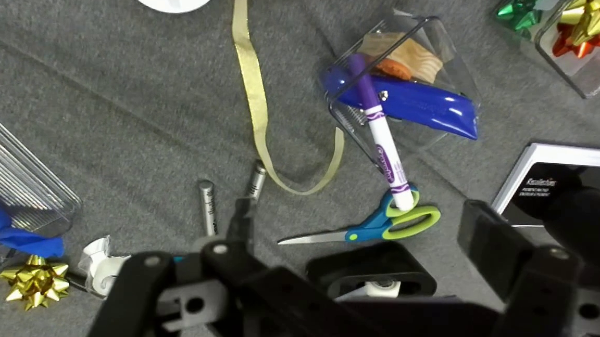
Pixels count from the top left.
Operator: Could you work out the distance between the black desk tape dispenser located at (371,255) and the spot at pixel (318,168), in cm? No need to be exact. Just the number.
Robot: 16
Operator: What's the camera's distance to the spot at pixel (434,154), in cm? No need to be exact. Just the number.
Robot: 44
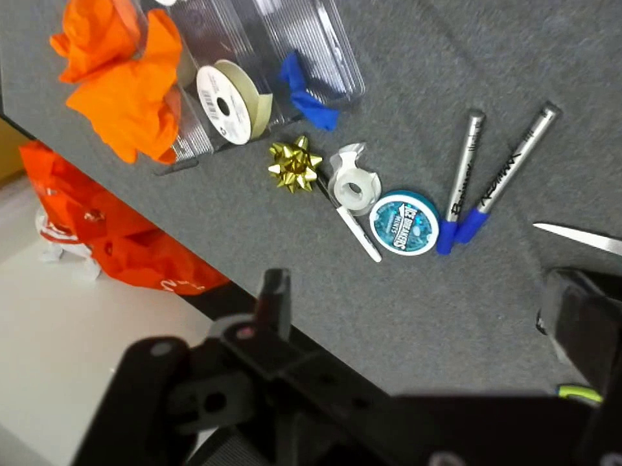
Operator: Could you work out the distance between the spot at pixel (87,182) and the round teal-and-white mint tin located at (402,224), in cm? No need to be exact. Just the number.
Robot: 139
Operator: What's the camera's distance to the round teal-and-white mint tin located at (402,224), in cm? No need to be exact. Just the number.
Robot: 53
